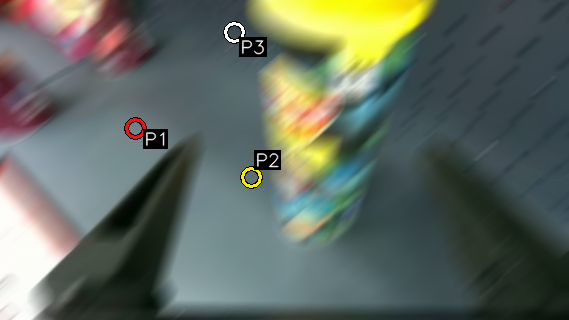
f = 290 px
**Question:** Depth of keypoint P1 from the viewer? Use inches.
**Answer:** 14

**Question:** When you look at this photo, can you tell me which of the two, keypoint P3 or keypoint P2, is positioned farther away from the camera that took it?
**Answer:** keypoint P3

